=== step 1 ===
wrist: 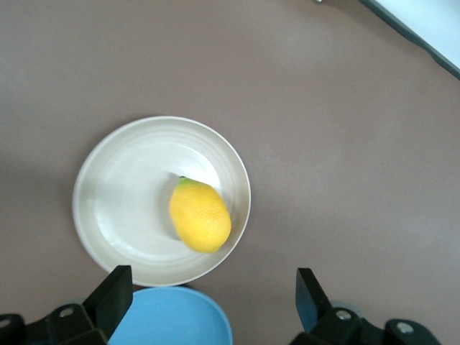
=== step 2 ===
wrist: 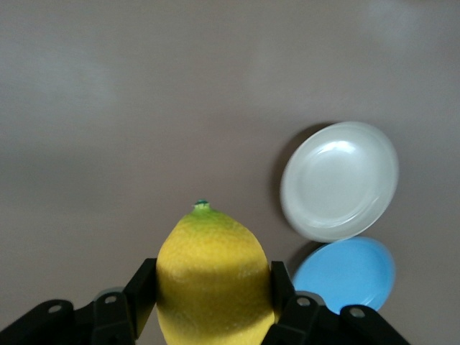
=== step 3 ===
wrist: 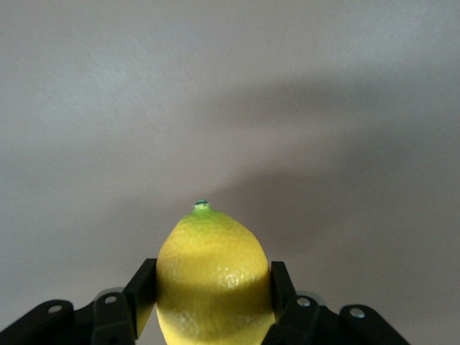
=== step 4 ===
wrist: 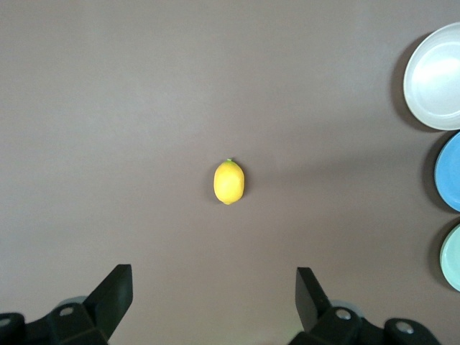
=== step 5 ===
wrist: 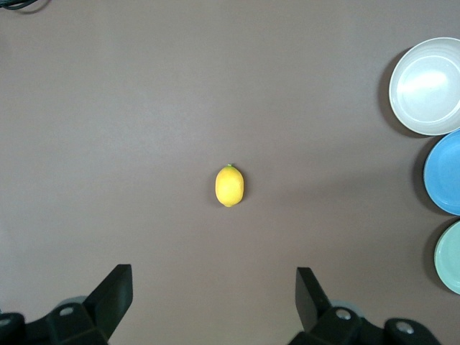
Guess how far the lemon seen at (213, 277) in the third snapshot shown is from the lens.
12.1 centimetres

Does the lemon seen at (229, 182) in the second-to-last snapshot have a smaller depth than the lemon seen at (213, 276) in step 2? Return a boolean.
false

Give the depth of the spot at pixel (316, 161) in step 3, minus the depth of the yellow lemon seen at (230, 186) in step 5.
-34.0 centimetres

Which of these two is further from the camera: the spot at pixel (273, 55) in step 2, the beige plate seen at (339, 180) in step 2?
the beige plate seen at (339, 180) in step 2

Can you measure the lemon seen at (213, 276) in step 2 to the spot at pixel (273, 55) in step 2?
36.1 centimetres

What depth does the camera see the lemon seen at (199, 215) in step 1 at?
29.1 centimetres

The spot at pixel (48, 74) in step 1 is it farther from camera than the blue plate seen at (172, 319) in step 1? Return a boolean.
false

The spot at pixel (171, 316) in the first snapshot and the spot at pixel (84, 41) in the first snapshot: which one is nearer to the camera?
the spot at pixel (84, 41) in the first snapshot

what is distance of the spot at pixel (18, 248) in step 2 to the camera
40.9 centimetres

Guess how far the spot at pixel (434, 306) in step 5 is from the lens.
66.4 centimetres

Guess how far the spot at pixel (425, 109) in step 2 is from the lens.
46.4 centimetres

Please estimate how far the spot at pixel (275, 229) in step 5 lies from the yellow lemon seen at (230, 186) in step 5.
16.3 centimetres

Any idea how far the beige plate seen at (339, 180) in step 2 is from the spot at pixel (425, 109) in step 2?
18.8 centimetres

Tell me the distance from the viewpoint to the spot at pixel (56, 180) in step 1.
29.5 centimetres

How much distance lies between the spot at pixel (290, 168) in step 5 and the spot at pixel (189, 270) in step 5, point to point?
34.5 centimetres

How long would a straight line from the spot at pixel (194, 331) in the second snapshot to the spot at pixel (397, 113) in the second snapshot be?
47.7 centimetres

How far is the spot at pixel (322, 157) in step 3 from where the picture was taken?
24.2 centimetres

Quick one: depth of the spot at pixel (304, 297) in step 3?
11.6 centimetres

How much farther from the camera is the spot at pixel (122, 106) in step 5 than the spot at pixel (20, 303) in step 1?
33.0 centimetres

